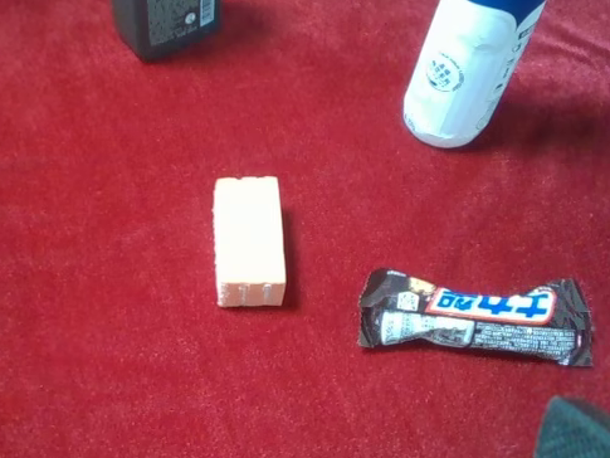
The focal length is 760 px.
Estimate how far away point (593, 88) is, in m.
0.491
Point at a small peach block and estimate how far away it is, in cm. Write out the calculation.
Pixel: (248, 240)
Opposite edges: (246, 176), (252, 306)
Size in pixels = √((252 − 246)² + (306 − 176)²) = 130 px
True size ≈ 7.0 cm
Depth = focal length × true size ÷ size in pixels = 760 × 7.0 ÷ 130 = 40.9 cm
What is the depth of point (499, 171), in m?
0.453
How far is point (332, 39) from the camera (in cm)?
50.7
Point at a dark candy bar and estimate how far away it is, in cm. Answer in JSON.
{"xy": [474, 321], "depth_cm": 37.5}
